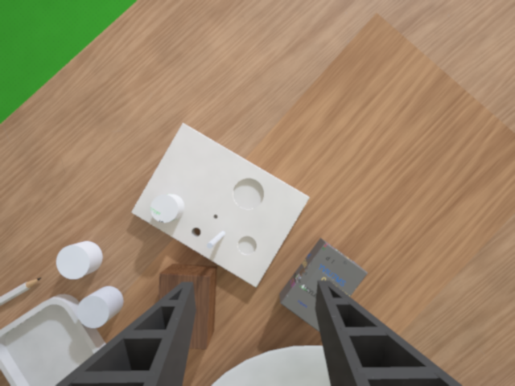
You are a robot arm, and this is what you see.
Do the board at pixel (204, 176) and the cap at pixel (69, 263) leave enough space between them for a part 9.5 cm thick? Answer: no
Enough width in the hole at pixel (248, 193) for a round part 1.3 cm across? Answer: yes
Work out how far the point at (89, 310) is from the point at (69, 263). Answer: about 4.4 cm
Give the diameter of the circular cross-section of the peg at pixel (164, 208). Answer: about 2.3 cm
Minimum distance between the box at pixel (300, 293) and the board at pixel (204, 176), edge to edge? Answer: about 2.2 cm
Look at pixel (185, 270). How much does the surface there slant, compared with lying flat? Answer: about 90°
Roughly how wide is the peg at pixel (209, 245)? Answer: about 0.4 cm
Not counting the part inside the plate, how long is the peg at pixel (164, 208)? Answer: about 1.9 cm
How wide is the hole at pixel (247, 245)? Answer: about 1.7 cm
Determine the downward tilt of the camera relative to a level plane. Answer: about 88°
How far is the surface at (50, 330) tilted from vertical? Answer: about 90°
